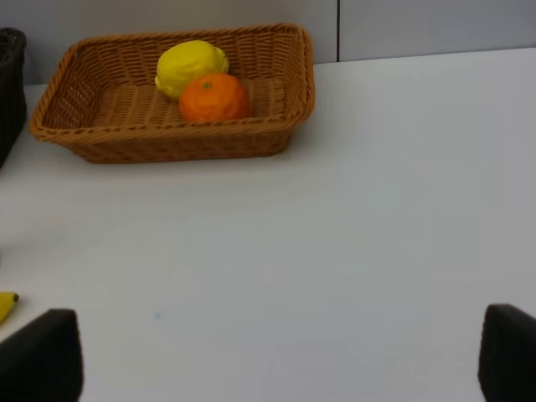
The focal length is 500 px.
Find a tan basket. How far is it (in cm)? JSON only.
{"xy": [167, 141], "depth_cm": 53.4}
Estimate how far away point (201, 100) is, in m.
0.53
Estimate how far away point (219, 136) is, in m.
0.52
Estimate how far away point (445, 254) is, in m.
0.45
